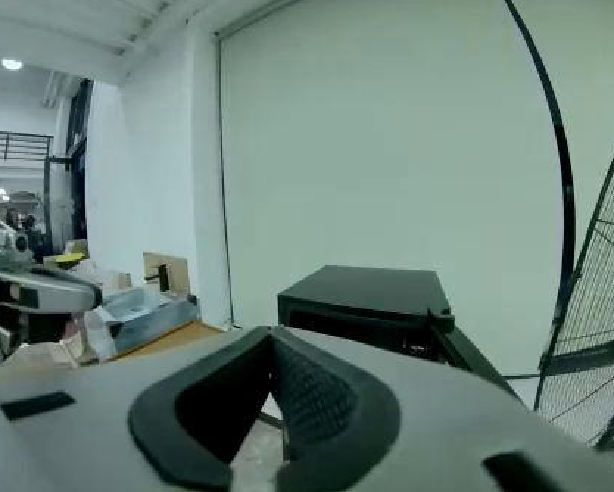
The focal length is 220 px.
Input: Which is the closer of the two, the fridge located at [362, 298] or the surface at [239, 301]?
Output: The fridge located at [362, 298].
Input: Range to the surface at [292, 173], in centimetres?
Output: 110.4 cm.
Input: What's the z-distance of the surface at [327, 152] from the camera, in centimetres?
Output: 101.3 cm.
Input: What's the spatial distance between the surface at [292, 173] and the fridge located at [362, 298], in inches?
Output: 31.2 in.
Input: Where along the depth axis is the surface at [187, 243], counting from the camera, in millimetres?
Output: 1204 mm.
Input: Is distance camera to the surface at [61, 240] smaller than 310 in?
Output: Yes.
